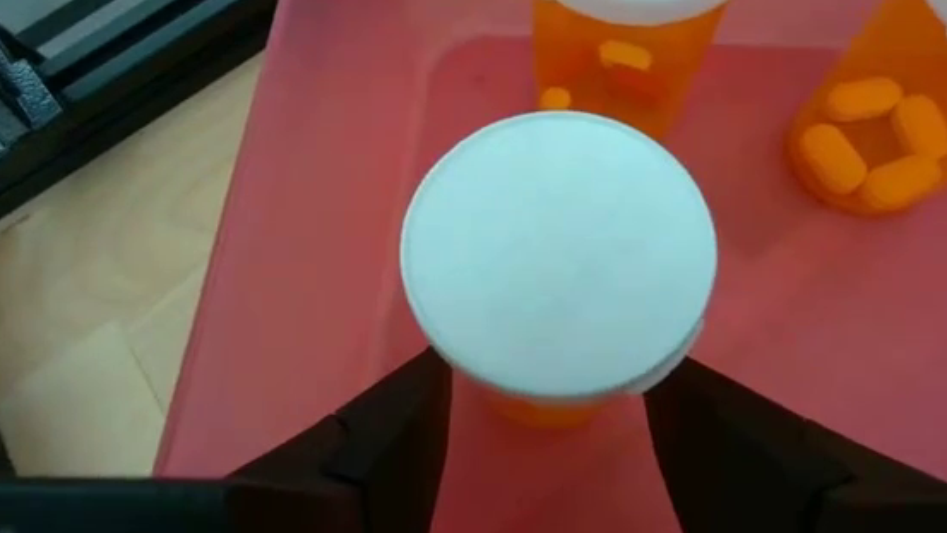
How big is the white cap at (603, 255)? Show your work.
Actual span ≈ 4.1 cm
Endpoints: (401, 255), (714, 255)
Apparent span = 714 - 401 = 313 px
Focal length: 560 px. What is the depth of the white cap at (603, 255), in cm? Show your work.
Depth = focal length * actual span / apparent span = 560 * 4.1 / 313 = 7.3 cm
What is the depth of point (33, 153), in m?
0.158
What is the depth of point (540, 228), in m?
0.073
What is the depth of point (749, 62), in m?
0.159
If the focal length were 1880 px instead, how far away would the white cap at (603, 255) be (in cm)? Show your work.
Depth = focal length * actual span / apparent span = 1880 * 4.1 / 313 = 24.6 cm
